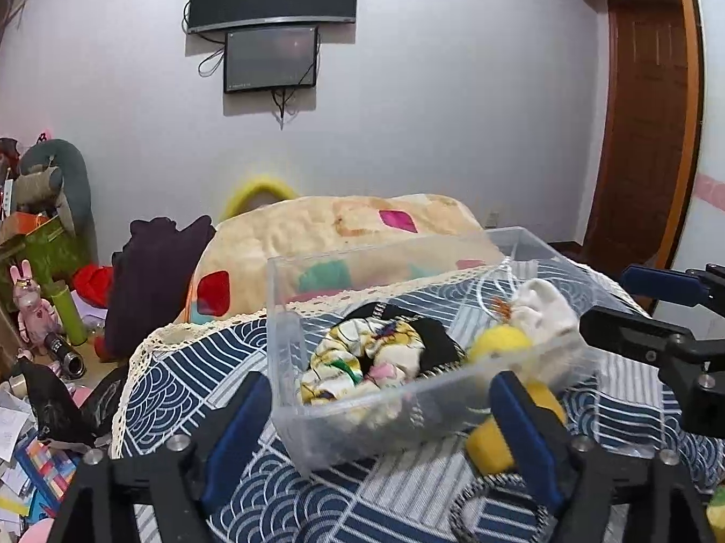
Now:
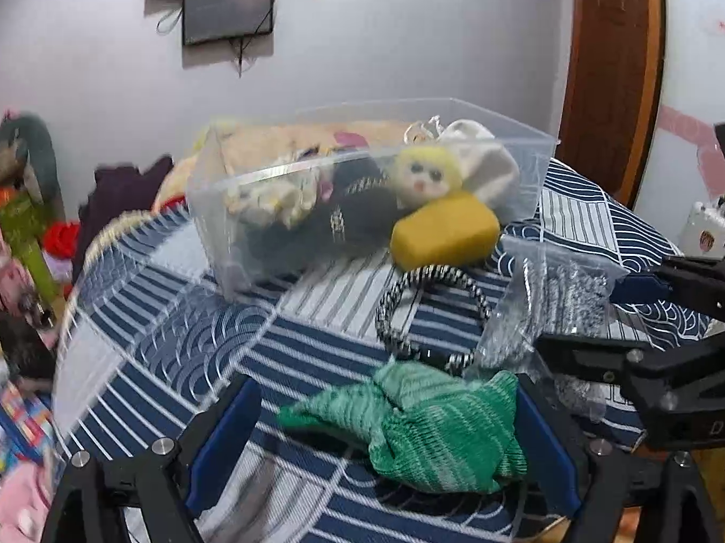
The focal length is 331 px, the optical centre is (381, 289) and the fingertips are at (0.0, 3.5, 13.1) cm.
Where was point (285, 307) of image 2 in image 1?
[365, 495]
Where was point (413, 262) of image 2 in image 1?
[487, 468]
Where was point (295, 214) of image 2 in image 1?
[379, 421]
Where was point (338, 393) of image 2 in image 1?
out of view
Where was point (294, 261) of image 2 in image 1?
[371, 449]
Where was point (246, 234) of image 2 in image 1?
[330, 435]
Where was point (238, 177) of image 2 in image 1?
[329, 407]
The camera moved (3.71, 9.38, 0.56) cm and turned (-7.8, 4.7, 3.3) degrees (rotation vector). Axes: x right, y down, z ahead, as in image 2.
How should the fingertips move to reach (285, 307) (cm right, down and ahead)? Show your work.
In image 1: (365, 495)
Lens distortion: too large to triangulate
Depth by eye: about 18.8 cm
Right of the camera: about -5.6 cm
Down from the camera: about 1.1 cm
From the fingertips = (right, down, depth) - fingertips = (-5.6, 1.1, 18.8) - (0.0, 3.5, 13.1) = (-5.6, -2.4, 5.7) cm
Is that point where the fingertips would close? no
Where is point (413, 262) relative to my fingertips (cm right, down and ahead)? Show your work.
In image 1: (487, 468)
Lens distortion: too large to triangulate
Depth by eye: about 18.2 cm
Right of the camera = (x - centre x) * depth / focal length = (413 - 381) * 18.2 / 331 = 1.8 cm
Down from the camera = (y - centre y) * depth / focal length = (262 - 289) * 18.2 / 331 = -1.5 cm
From the fingertips = (right, down, depth) - fingertips = (1.8, -1.5, 18.2) - (0.0, 3.5, 13.1) = (1.8, -5.0, 5.1) cm
Is that point where the fingertips would close? no
